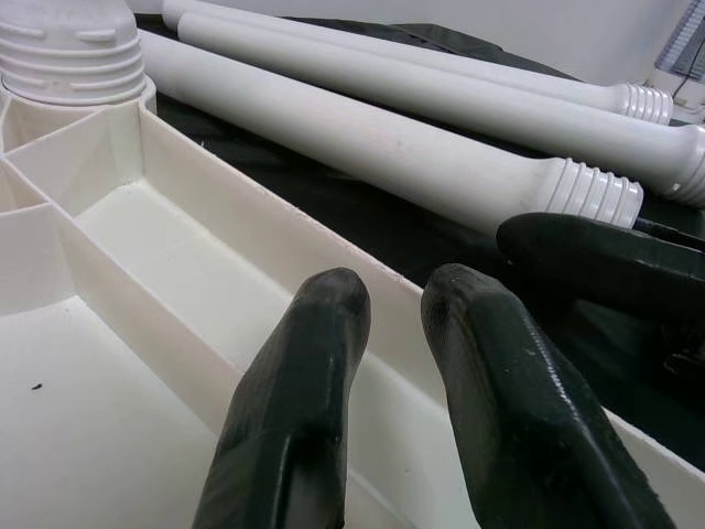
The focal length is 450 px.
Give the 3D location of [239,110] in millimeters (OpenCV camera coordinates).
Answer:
(-61, -79, 227)

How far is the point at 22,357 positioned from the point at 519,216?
0.543ft

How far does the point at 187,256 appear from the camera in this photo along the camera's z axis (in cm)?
17.8

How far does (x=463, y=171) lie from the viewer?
0.599ft

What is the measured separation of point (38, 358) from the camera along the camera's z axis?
13.2 cm

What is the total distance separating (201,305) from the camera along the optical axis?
0.529ft

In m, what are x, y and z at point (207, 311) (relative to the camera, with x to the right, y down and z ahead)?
(-0.054, 0.017, 0.160)

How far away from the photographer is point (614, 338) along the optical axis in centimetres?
17.7

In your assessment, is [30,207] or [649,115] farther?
[649,115]

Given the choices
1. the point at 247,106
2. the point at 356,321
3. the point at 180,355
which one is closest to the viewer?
the point at 356,321

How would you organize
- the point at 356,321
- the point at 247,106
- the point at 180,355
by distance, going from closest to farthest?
the point at 356,321
the point at 180,355
the point at 247,106

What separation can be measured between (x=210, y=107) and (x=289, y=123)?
0.051m

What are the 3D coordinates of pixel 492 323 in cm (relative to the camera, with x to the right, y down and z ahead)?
(2.1, 0.9, 6.9)

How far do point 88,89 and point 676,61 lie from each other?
136.5 centimetres

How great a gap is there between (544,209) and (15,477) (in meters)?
0.178

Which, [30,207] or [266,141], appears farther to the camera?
[266,141]

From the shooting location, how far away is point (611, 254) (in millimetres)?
133

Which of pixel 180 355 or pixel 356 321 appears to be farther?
pixel 180 355

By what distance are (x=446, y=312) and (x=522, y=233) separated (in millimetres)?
82

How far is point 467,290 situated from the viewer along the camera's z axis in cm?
8.1

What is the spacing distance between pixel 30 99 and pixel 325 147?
0.373 feet

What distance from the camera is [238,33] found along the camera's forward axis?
325 mm

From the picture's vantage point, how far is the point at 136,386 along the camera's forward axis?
5.14 inches
